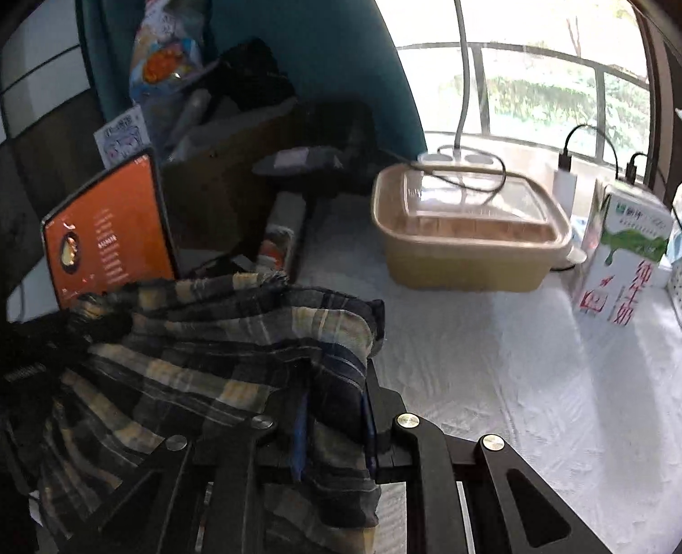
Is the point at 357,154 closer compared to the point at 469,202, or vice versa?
the point at 469,202

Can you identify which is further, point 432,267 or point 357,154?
point 357,154

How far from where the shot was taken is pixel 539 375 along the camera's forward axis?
0.14 m

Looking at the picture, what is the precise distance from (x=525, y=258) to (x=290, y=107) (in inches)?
12.02

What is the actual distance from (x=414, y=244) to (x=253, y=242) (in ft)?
0.57

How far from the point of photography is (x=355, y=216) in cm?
33.7

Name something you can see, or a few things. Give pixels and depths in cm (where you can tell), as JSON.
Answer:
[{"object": "snack bag", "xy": [167, 48]}, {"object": "teal curtain", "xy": [320, 43]}, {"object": "milk carton", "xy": [618, 255]}, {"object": "white table cover", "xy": [519, 373], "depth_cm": 14.7}, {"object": "tan lidded container", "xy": [465, 228], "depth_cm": 18.0}, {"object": "cloth", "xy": [230, 346], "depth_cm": 13.7}]

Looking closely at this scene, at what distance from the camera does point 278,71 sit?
0.28 m

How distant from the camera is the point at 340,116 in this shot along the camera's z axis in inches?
9.85

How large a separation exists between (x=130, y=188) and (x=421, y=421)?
0.34 m

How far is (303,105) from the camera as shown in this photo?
0.28 m

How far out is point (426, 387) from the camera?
15.7 centimetres

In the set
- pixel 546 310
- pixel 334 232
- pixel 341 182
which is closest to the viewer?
pixel 546 310

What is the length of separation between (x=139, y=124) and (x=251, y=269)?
26.2cm

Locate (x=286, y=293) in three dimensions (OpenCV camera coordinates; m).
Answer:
(-0.027, 0.008, 0.137)

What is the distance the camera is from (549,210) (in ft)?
0.59

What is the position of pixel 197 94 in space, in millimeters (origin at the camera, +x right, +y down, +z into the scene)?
(-179, -238, 264)

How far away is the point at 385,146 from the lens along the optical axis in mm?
277
